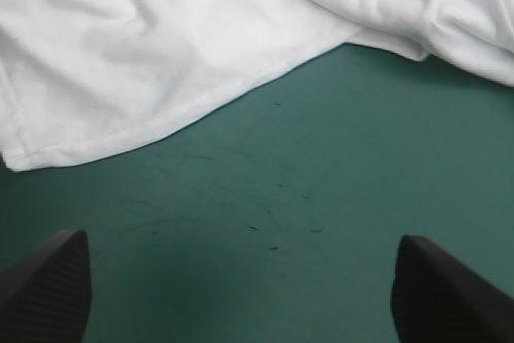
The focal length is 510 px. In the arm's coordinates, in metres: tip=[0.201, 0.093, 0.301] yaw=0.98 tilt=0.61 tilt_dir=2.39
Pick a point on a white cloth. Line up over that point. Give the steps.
White cloth: pixel (113, 24)
Where the gripper would land: (201, 263)
Error right in the picture ~ -0.067 m
Error up in the picture ~ 0.161 m
Picture right, in the arm's axes = (cos(yaw), sin(yaw)) = (cos(0.98), sin(0.98)) = (0.557, 0.830)
Picture up, in the arm's axes = (-sin(yaw), cos(yaw)) = (-0.830, 0.557)
Move = error right * picture right + error up * picture up = -0.067 * (0.557, 0.830) + 0.161 * (-0.830, 0.557) = (-0.171, 0.034) m
Target = tip + move = (0.201, 0.093) + (-0.171, 0.034) = (0.030, 0.127) m
Distance to move = sqrt((-0.171)**2 + 0.034**2) = 0.174 m
Lined up before moving (within 0.02 m)? 0.174 >= 0.02, so no
